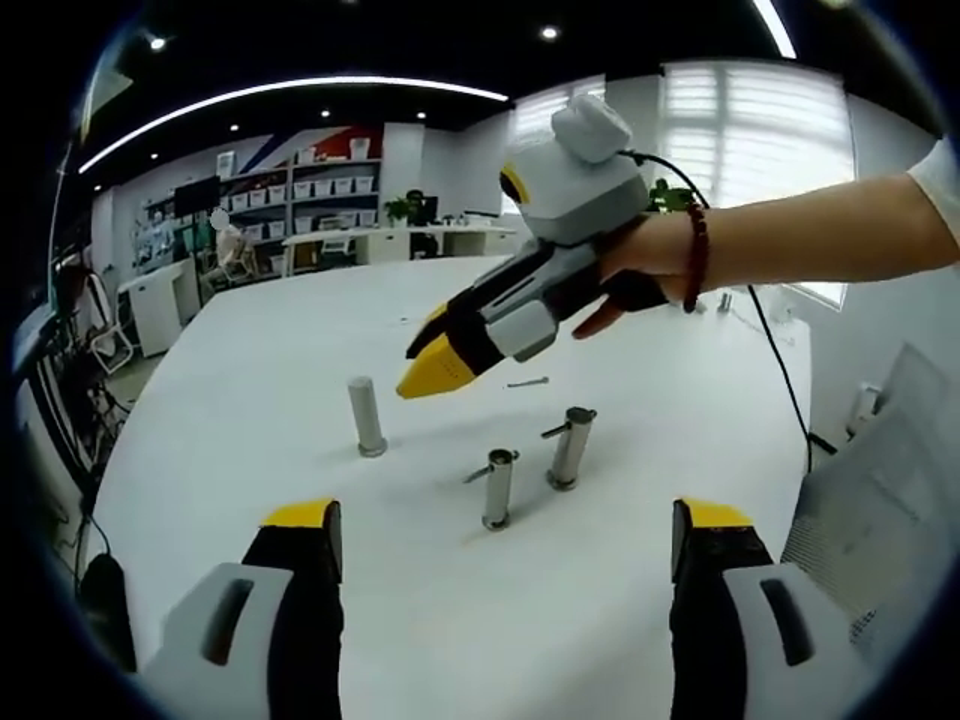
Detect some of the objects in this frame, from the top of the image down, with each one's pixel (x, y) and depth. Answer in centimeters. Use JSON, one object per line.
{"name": "white window blind", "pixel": [533, 114], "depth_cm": 325.0}
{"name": "white storage bin", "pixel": [363, 185], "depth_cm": 414.7}
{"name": "white storage bin", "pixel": [342, 186], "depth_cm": 397.1}
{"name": "white storage bin", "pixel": [321, 188], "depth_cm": 377.9}
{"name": "white storage bin", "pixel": [303, 189], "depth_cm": 362.6}
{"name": "white storage bin", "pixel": [258, 197], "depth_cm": 325.8}
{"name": "green potted plant", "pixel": [398, 210], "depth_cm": 300.7}
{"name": "white office desk", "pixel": [390, 243], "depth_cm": 269.2}
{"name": "metal cylinder with pin", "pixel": [573, 434], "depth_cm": 20.7}
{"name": "white cylinder", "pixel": [372, 443], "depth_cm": 23.9}
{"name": "white office desk", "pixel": [507, 539], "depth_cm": 18.6}

